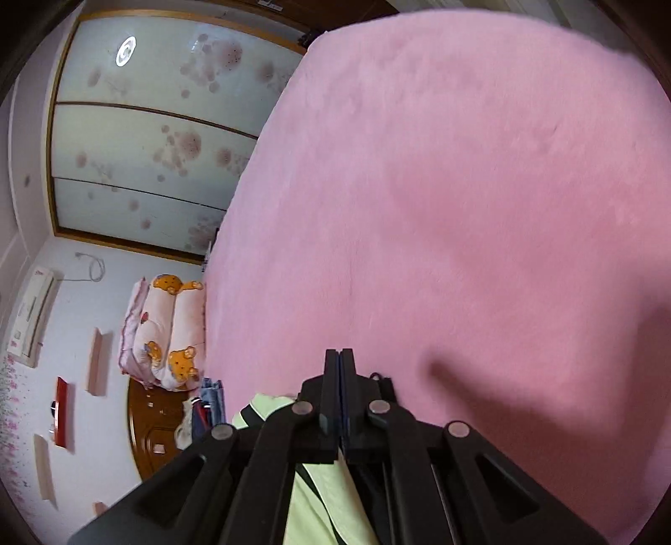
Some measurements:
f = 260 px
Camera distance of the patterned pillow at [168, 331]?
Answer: 48.0 in
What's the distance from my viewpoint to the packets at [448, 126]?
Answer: not in frame
